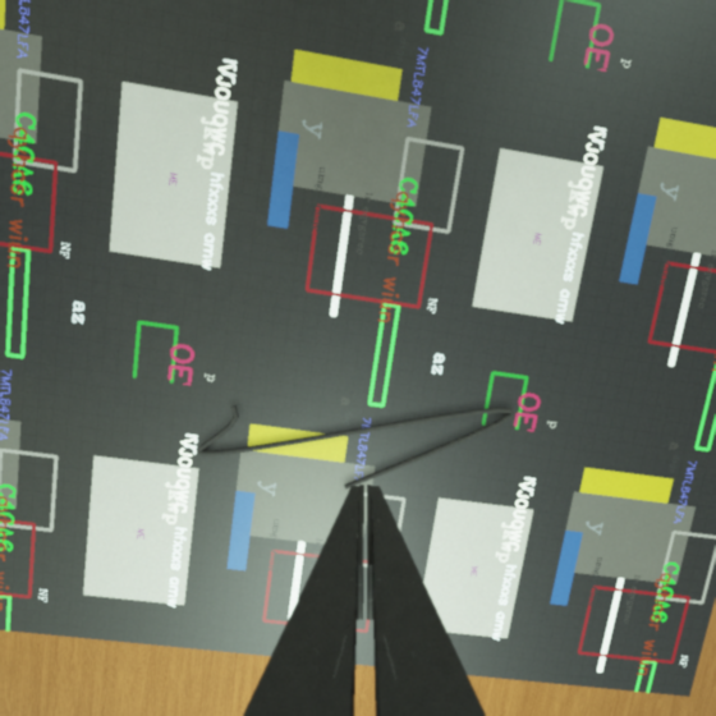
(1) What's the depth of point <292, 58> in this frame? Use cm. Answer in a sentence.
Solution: From the lens, point <292, 58> is about 19.9 cm away.
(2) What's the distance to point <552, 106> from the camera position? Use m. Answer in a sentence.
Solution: Point <552, 106> has a depth from the camera of 0.207 m.
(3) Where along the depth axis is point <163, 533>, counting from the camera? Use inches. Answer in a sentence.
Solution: Relative to the camera, point <163, 533> sits at a depth of 8.8 in.
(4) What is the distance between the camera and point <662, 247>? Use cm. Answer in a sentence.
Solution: The z-distance from the camera to point <662, 247> is 21.8 cm.
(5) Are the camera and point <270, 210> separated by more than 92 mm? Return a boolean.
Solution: true
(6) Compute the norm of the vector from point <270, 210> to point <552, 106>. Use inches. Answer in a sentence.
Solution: The Euclidean distance from point <270, 210> to point <552, 106> measures 7.2 in.
